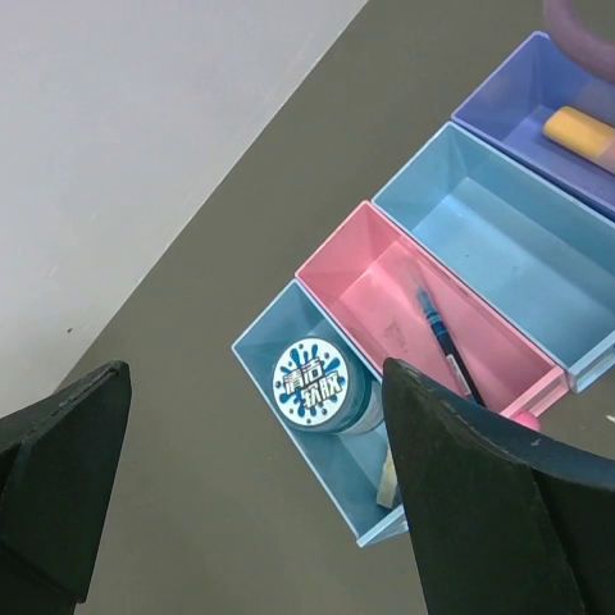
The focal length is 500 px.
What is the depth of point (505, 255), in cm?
35.4
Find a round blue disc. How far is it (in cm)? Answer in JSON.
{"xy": [310, 382], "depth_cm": 33.3}
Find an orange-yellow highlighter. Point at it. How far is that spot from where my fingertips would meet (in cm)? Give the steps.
Where the fingertips would meet: at (253, 372), depth ≈ 14.9 cm
Orange-yellow highlighter: at (602, 135), depth ≈ 32.4 cm
Ahead = object depth - fingertip depth = 32.4 - 14.9 = 17.5 cm
Right of the fingertips ≈ 23.0 cm
Down from the fingertips ≈ -13.3 cm
Total distance = √(ahead² + right² + down²) = √(17.5² + 23.0² + (-13.3)²) = 31.8 cm
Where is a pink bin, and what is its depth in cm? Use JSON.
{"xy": [346, 263], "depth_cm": 39.1}
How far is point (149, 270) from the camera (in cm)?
56.9
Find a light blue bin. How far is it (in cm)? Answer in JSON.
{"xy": [513, 250], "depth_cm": 35.2}
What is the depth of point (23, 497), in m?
0.084
